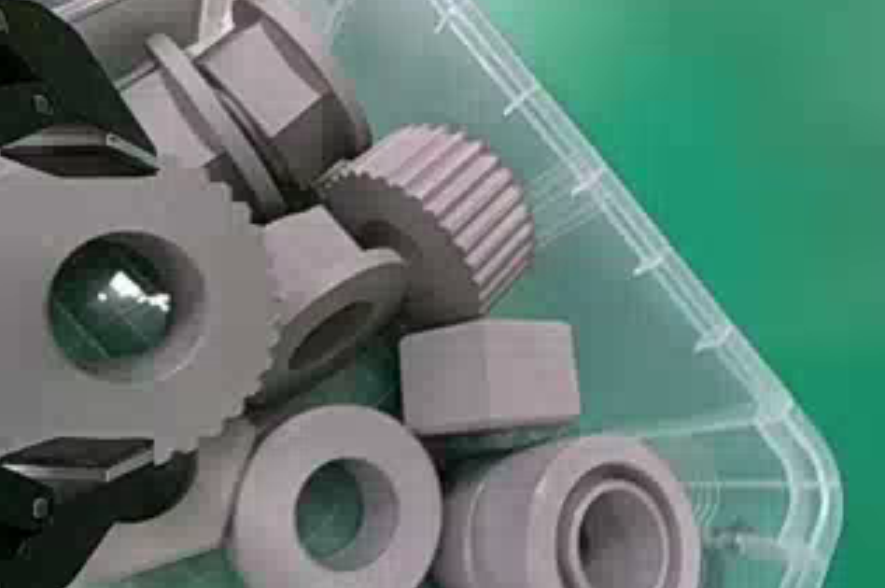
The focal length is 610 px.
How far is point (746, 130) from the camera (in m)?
0.576
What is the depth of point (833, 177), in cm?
61.1
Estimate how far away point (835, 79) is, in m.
0.664
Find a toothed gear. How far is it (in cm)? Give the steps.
Pixel: (427, 197)
Opposite edges: (385, 138), (496, 299)
Apparent span = sqrt((496 - 385)**2 + (299 - 138)**2) = 196 px
Real span ~ 9.4 cm
Distance = focal length * real span / apparent span = 610 * 9.4 / 196 = 29.3 cm
